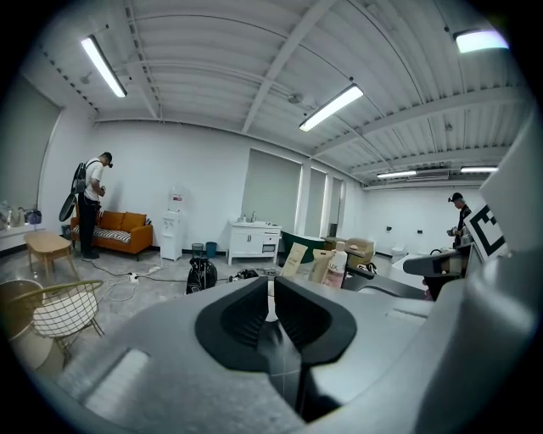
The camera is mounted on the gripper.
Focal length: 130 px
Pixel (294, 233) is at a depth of 12 ft.
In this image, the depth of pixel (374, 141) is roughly 7 ft.
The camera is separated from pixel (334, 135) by 8 ft.
